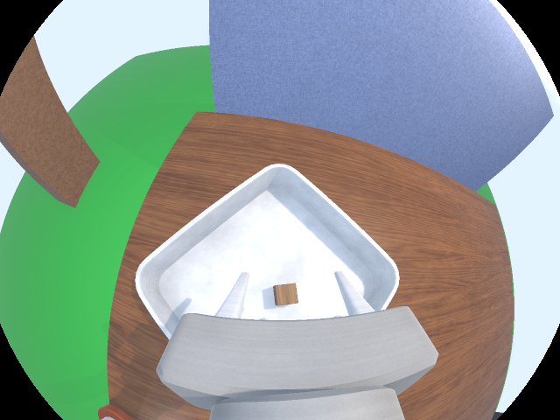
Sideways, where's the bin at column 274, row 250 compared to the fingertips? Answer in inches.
0.7 inches to the left
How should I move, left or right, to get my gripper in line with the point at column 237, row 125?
left
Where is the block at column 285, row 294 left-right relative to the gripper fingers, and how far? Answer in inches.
0.1 inches to the left
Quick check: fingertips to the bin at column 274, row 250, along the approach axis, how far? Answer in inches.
5.0 inches
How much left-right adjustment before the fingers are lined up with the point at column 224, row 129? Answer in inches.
5.3 inches to the left
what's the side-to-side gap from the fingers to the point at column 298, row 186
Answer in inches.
0.8 inches to the right
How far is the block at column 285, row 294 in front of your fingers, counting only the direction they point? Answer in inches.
2.4 inches
